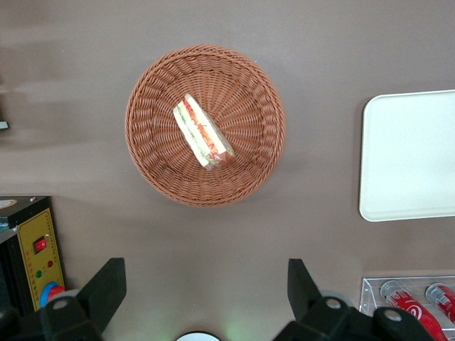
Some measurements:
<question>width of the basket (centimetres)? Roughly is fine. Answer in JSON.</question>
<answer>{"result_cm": 29}</answer>
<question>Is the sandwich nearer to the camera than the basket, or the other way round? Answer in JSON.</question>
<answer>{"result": "sandwich"}</answer>
